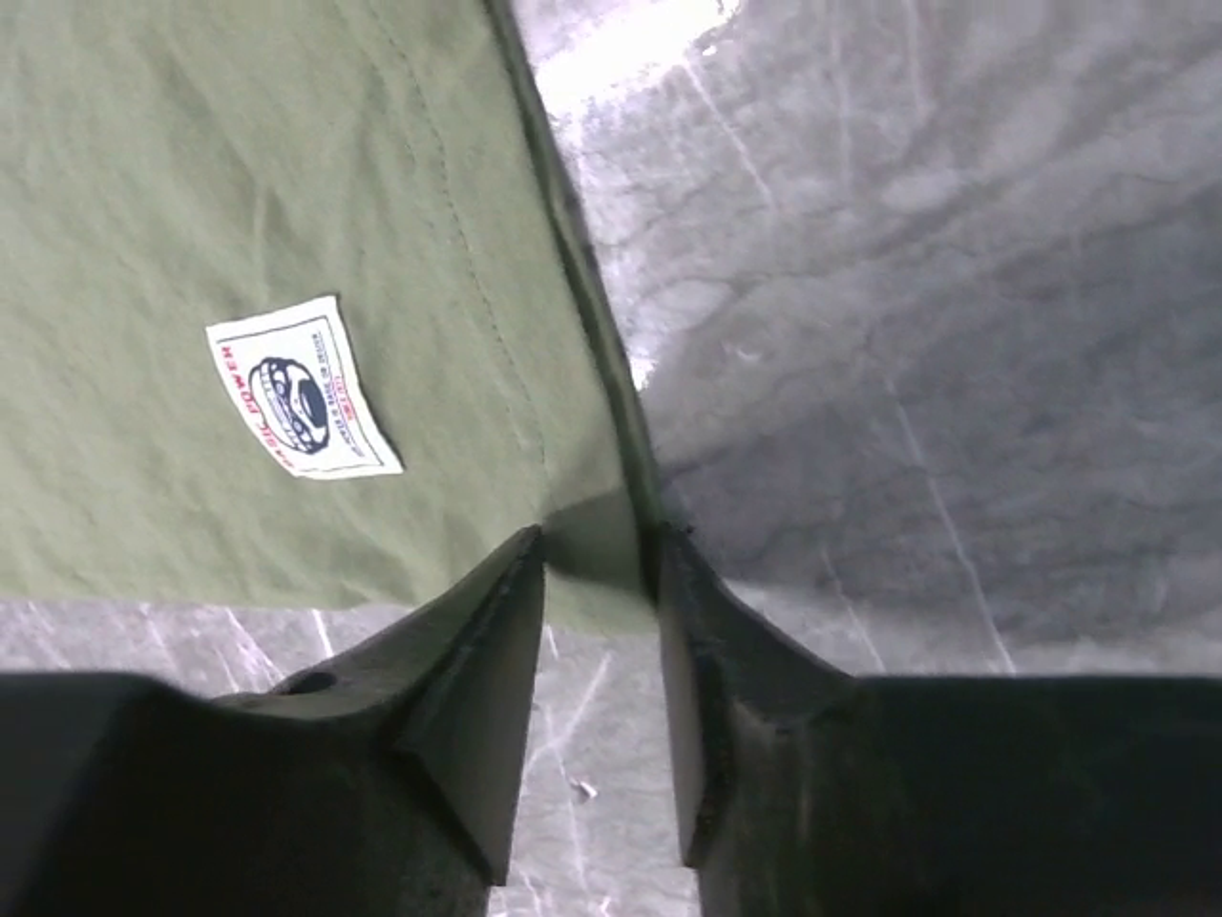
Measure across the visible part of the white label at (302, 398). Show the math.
Physical size ≈ 3.9 cm
Opposite edges: (268, 313), (334, 478)
Size in the image = sqrt((334 - 268)^2 + (478 - 313)^2) = 178 px
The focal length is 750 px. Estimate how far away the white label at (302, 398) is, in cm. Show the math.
Depth = focal length * physical size / size in the image = 750 * 3.9 / 178 = 16.4 cm
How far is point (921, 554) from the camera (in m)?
0.130
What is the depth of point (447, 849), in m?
0.071
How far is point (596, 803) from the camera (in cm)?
20.4
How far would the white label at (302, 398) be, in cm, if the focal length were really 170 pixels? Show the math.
Depth = focal length * physical size / size in the image = 170 * 3.9 / 178 = 3.7 cm
